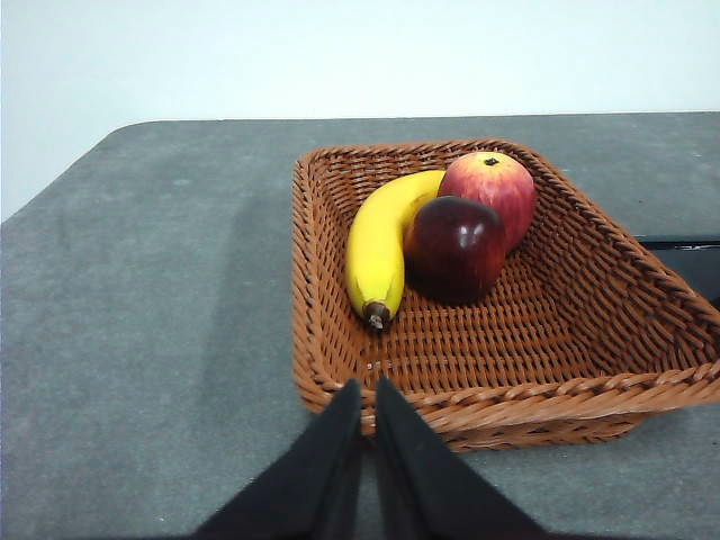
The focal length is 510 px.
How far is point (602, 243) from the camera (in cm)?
30.5
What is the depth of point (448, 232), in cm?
30.2
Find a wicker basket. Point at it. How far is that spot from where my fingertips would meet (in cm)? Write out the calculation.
Where the fingertips would meet: pixel (372, 393), depth ≈ 12.3 cm
Wicker basket: pixel (588, 340), depth ≈ 29.3 cm
Ahead = object depth − fingertip depth = 29.3 − 12.3 = 17.0 cm
Right of the fingertips ≈ 12.5 cm
Down from the fingertips ≈ 1.0 cm
Distance = √(ahead² + right² + down²) = √(17.0² + 12.5² + 1.0²) = 21.1 cm
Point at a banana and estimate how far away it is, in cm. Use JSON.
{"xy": [374, 252], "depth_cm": 30.8}
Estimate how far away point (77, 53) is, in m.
0.643
